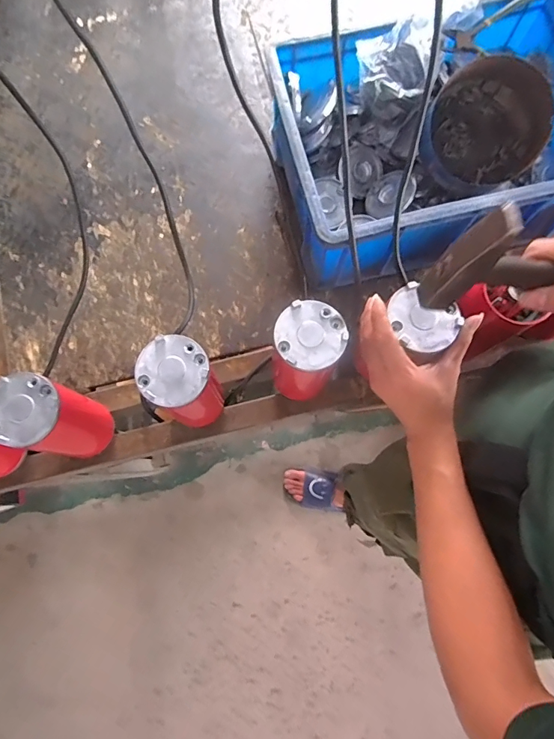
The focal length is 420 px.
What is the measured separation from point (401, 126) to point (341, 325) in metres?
0.333

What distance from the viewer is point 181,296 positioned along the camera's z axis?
636 millimetres

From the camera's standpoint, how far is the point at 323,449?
136.2 centimetres

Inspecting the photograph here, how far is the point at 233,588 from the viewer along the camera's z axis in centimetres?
127.6

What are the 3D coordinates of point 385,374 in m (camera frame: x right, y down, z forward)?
(0.113, 0.007, 0.450)

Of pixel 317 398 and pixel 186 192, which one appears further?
pixel 186 192

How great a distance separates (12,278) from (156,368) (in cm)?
37.6

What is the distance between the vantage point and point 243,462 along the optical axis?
1370 mm

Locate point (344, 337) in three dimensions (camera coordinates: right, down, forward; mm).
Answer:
(68, -32, 439)

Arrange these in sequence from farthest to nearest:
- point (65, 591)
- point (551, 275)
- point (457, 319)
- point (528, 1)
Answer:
point (65, 591) → point (528, 1) → point (457, 319) → point (551, 275)

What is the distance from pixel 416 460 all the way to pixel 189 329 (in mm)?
360

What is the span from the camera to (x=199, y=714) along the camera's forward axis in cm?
115.2

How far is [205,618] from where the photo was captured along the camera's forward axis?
1.248 m

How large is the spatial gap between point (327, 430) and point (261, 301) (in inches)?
34.35

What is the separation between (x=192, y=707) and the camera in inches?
45.39

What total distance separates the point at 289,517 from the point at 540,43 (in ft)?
3.910

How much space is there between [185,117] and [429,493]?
0.688 metres

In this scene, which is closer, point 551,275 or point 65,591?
point 551,275

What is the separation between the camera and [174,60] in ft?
2.442

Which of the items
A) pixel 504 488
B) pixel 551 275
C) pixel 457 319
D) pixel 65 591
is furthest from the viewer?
pixel 65 591

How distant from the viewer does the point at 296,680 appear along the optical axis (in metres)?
1.237

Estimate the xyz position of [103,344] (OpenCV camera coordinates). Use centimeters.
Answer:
(-25.6, -3.6, 61.4)

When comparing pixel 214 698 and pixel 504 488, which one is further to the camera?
pixel 214 698
